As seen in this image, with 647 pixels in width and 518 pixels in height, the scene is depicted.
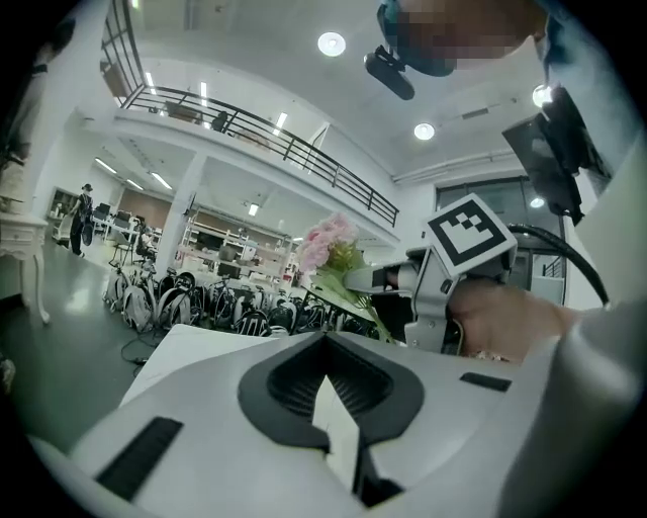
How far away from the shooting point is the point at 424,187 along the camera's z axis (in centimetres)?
399.2

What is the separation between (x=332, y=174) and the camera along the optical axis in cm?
339.0

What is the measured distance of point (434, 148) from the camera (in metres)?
3.37

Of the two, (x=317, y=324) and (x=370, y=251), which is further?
(x=370, y=251)

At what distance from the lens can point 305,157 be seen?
10.280ft

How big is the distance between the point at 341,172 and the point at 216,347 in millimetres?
4108

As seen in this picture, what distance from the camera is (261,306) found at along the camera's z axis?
2240mm

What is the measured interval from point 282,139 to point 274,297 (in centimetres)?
322.6

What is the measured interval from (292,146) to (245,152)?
46.14 inches

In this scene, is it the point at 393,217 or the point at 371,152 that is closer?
the point at 371,152

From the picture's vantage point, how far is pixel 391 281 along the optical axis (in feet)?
0.49

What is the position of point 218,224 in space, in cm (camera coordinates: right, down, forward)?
(-445.5, -147.9, 573.6)

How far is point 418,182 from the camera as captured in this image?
4.18 metres

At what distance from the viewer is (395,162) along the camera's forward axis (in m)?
4.34

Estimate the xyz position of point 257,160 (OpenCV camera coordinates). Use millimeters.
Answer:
(-1164, -1747, 2319)

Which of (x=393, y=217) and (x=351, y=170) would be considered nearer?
(x=351, y=170)

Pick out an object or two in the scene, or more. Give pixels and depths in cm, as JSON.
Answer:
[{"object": "flowers", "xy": [329, 248], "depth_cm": 20.9}]

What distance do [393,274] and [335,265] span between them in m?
0.08
